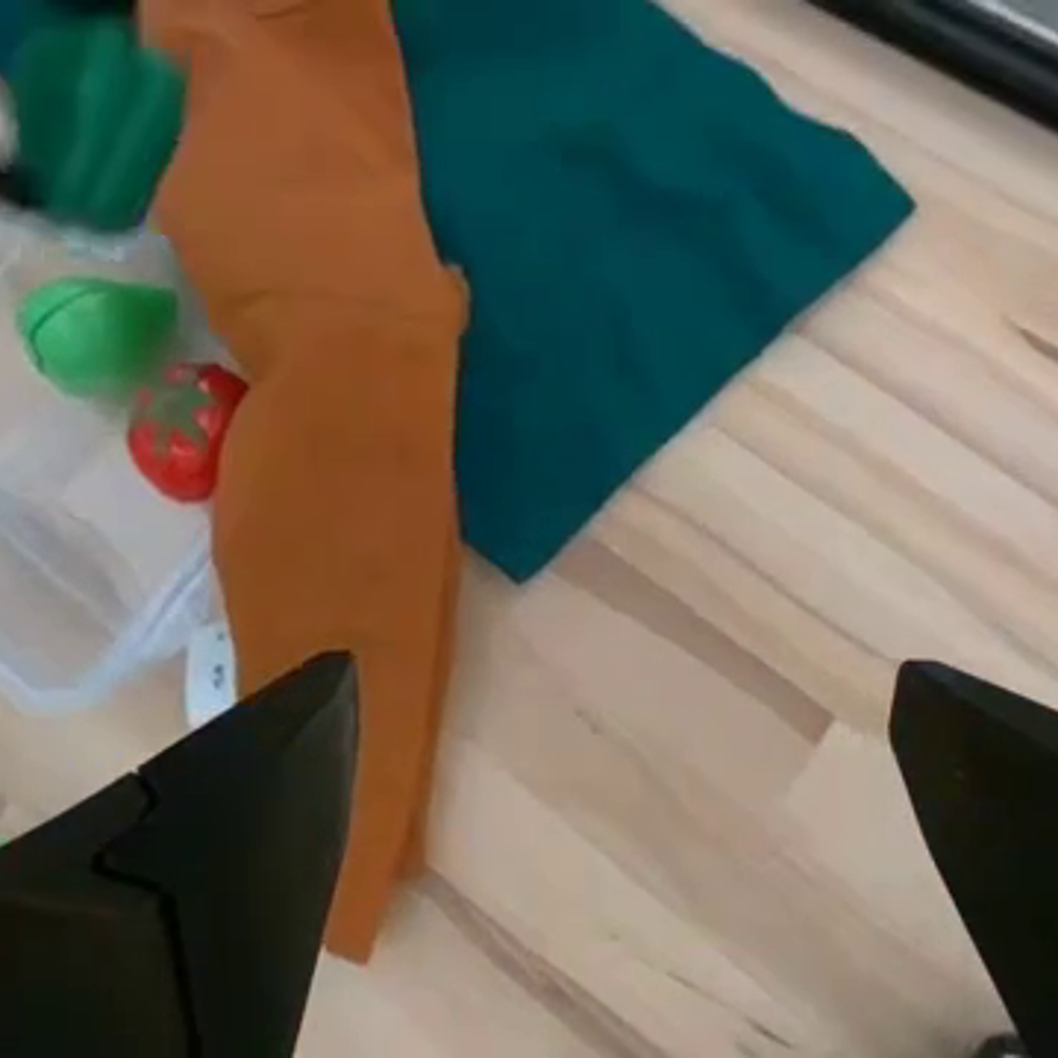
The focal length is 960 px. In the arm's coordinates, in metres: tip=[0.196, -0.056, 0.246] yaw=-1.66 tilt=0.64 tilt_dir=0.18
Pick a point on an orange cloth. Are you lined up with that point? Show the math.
Orange cloth: pixel (292, 221)
Where the gripper would land if lowered vertically: (689, 761)
Gap right in the picture ≈ -0.139 m
Gap up in the picture ≈ 0.198 m
Picture right, in the arm's axes = (cos(yaw), sin(yaw)) = (cos(-1.66), sin(-1.66)) = (-0.089, -0.996)
Picture up, in the arm's axes = (-sin(yaw), cos(yaw)) = (0.996, -0.089)
Move = gap right * picture right + gap up * picture up = -0.139 * (-0.089, -0.996) + 0.198 * (0.996, -0.089) = (0.210, 0.121) m
Goal = tip + move = (0.196, -0.056) + (0.210, 0.121) = (0.406, 0.065) m
Length of the move = sqrt(0.210^2 + 0.121^2) = 0.242 m
Lined up (within 0.02 m)? 0.242 >= 0.02, so no
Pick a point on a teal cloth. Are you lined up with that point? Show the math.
Teal cloth: pixel (650, 210)
Where the gripper would land if lowered vertically: (689, 761)
Gap right in the picture ≈ -0.007 m
Gap up in the picture ≈ 0.226 m
Picture right, in the arm's axes = (cos(yaw), sin(yaw)) = (cos(-1.66), sin(-1.66)) = (-0.089, -0.996)
Picture up, in the arm's axes = (-sin(yaw), cos(yaw)) = (0.996, -0.089)
Move = gap right * picture right + gap up * picture up = -0.007 * (-0.089, -0.996) + 0.226 * (0.996, -0.089) = (0.226, -0.013) m
Goal = tip + move = (0.196, -0.056) + (0.226, -0.013) = (0.422, -0.069) m
Length of the move = sqrt(0.226^2 + (-0.013)^2) = 0.226 m
Lined up (within 0.02 m)? 0.226 >= 0.02, so no
